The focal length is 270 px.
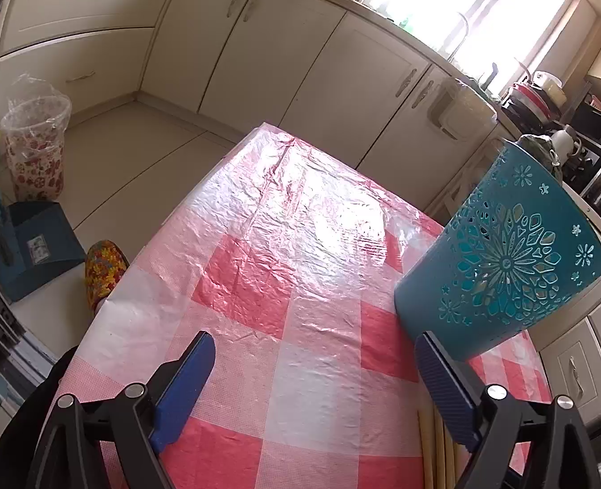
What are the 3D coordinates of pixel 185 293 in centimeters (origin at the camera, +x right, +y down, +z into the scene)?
(-6.1, 2.5, 13.4)

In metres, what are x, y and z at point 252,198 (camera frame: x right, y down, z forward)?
(-0.038, -0.037, 0.215)

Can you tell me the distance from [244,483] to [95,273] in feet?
1.654

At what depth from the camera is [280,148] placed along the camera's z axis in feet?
0.980

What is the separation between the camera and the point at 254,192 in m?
0.221

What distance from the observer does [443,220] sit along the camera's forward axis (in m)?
1.016

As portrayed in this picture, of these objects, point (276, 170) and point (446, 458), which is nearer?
point (446, 458)

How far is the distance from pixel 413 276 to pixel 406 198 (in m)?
1.047

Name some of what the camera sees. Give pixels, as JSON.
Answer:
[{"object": "blue dustpan", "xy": [35, 250]}, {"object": "floral bin", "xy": [35, 147]}]

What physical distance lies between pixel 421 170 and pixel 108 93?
55.48 inches

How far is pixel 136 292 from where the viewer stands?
0.386 ft

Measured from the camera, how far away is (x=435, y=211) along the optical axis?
109.8 cm

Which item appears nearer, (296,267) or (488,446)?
(488,446)

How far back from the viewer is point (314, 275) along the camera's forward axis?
7.65 inches

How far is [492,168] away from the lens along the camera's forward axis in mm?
155

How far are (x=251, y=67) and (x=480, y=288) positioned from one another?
1.115m

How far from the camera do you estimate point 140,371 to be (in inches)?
3.76

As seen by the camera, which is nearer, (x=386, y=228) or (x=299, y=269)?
(x=299, y=269)
